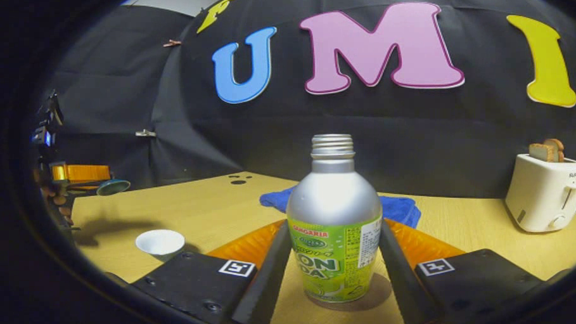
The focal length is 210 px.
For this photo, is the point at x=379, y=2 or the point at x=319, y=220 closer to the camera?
the point at x=319, y=220
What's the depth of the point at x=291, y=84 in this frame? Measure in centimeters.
52.3 centimeters
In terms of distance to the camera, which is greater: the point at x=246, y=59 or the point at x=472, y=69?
the point at x=246, y=59
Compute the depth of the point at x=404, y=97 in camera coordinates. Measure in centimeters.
36.6 centimeters
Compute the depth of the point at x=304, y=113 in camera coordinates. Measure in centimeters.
53.0 centimeters
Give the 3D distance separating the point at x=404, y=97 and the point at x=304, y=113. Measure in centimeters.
26.3 centimeters
